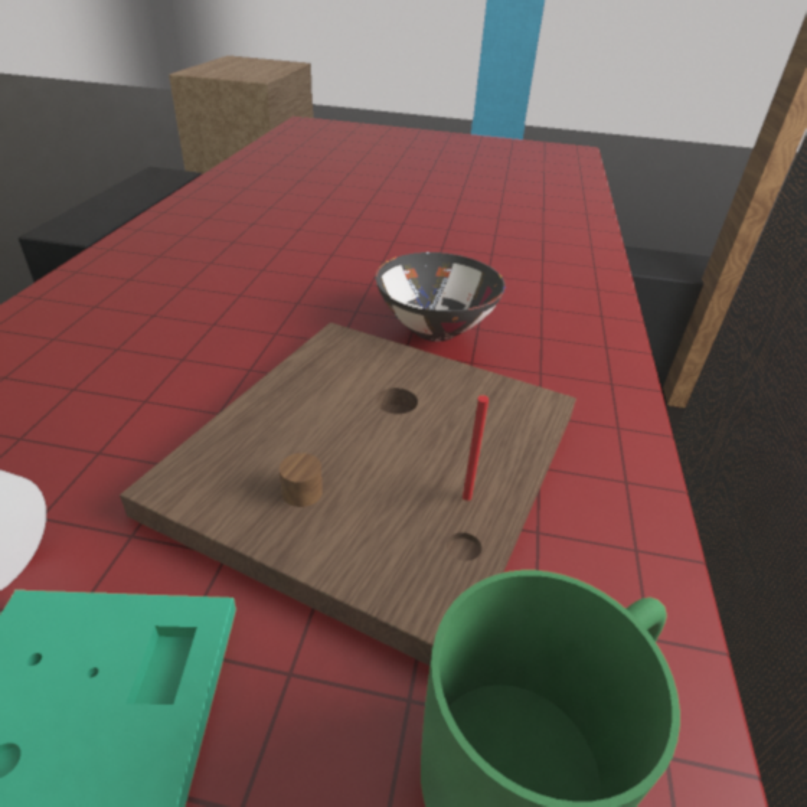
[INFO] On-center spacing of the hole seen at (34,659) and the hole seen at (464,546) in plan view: 8 in
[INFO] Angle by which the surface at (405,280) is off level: 56°
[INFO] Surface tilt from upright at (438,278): 34°
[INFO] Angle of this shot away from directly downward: 52°
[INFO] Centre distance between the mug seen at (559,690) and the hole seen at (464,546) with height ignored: 4 in
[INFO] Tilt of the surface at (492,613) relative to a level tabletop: 90°
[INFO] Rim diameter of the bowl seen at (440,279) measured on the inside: 4 in
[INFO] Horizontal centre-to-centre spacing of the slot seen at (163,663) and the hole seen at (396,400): 8 in
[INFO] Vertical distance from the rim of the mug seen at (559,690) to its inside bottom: 3 in
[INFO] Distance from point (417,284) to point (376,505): 10 in
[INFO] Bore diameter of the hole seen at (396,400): 1 in
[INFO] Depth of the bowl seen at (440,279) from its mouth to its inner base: 2 in
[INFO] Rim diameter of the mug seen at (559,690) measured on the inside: 3 in
